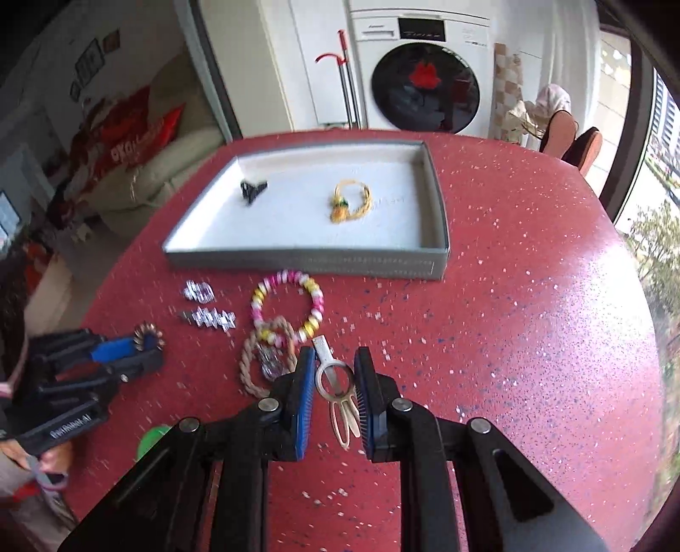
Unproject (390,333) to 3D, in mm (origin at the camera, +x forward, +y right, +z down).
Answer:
(190, 43, 32)

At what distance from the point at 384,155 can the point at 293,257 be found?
0.217 m

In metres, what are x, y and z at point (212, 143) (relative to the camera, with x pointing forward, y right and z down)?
(0.992, -0.564, -0.686)

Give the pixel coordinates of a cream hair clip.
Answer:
(338, 393)

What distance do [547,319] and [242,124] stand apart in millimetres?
1251

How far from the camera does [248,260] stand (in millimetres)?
230

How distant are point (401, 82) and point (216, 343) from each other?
122.0cm

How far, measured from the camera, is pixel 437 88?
2.667ft

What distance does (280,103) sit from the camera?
2.774 ft

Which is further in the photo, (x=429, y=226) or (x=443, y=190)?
(x=443, y=190)

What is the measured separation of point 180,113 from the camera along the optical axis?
3.453ft

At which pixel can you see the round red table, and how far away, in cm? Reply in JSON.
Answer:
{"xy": [531, 319], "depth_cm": 17.1}

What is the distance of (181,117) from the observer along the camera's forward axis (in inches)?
42.17

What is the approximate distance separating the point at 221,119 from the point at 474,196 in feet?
3.900

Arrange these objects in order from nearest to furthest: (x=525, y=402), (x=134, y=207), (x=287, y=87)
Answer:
1. (x=525, y=402)
2. (x=287, y=87)
3. (x=134, y=207)

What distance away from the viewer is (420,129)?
1023 mm

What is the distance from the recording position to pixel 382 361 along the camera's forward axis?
7.03 inches

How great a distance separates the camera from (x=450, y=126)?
948 millimetres

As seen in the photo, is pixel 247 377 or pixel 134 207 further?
pixel 134 207
